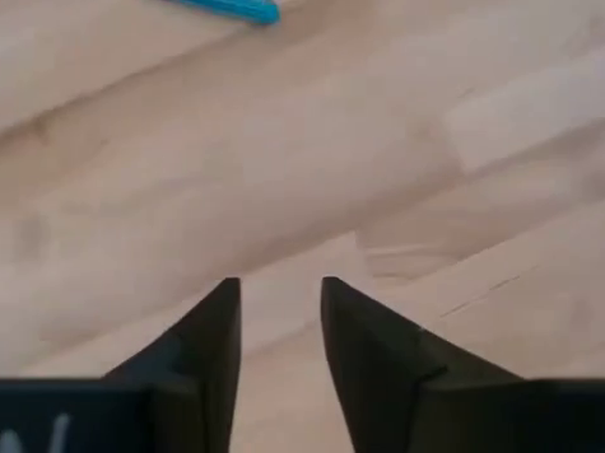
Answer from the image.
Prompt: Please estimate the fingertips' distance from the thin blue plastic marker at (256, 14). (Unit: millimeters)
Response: 196 millimeters

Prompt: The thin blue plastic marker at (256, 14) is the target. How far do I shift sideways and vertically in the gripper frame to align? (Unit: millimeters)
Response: left: 5 millimeters; up: 91 millimeters

